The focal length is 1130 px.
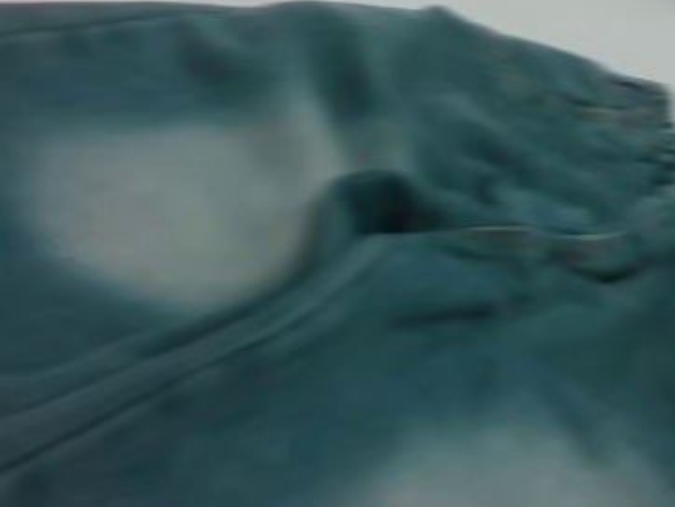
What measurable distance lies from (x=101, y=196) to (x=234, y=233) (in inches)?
1.77

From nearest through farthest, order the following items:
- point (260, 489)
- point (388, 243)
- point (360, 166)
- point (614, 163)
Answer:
point (260, 489)
point (388, 243)
point (360, 166)
point (614, 163)

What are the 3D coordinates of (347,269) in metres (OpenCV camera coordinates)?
(0.003, 0.005, 0.340)

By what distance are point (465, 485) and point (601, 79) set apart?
32.5 centimetres

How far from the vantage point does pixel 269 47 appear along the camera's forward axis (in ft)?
1.533

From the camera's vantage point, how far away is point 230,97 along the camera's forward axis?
1.445 ft

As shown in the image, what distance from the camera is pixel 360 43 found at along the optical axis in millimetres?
488

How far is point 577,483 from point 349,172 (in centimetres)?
14.7

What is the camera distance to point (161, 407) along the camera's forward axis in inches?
11.13

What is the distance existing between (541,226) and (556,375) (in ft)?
0.197

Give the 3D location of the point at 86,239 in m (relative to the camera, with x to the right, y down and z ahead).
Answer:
(-0.076, -0.004, 0.348)

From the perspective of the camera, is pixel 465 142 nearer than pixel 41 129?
No

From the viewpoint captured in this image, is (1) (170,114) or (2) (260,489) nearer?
(2) (260,489)

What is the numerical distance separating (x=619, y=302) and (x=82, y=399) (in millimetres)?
243

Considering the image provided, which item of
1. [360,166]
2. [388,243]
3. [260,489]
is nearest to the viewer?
[260,489]

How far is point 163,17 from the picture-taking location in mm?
459

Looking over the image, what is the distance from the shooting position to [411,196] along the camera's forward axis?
39.6 centimetres

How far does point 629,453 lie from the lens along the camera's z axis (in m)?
0.387

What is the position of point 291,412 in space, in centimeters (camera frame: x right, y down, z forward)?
(-1.3, 4.5, 32.3)

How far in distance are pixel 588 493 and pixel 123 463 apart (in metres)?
0.158

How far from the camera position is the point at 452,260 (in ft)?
1.265

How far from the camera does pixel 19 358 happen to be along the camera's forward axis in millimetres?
301
